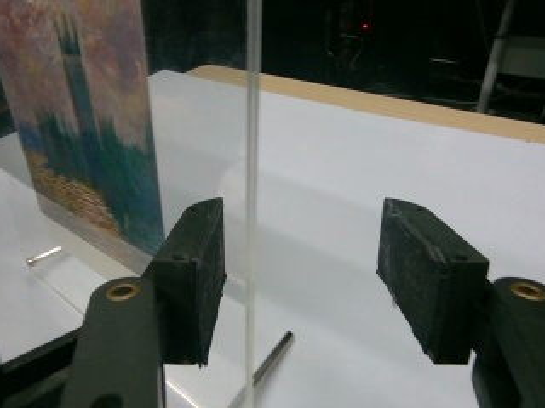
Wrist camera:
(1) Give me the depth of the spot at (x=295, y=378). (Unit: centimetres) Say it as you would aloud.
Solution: twenty-three centimetres
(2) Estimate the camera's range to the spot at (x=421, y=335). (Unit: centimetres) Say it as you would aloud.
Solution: eight centimetres
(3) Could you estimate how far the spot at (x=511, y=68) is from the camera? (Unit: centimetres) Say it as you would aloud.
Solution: one hundred forty-four centimetres
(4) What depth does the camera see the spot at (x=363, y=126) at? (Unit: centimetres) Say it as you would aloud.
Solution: forty-six centimetres
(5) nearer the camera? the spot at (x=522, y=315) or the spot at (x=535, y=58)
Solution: the spot at (x=522, y=315)
